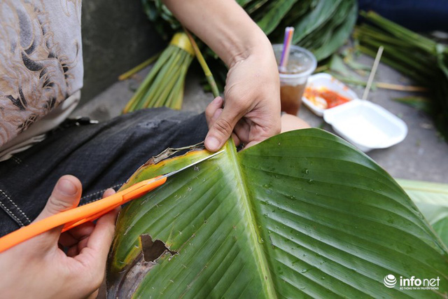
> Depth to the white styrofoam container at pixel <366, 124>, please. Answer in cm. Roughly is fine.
The depth is 73 centimeters.
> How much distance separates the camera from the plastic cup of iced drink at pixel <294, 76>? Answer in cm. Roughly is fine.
Around 64 centimeters.
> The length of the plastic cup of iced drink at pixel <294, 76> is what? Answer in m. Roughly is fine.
close to 0.11 meters
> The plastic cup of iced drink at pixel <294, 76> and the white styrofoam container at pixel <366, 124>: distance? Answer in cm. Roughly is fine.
That's roughly 17 centimeters.
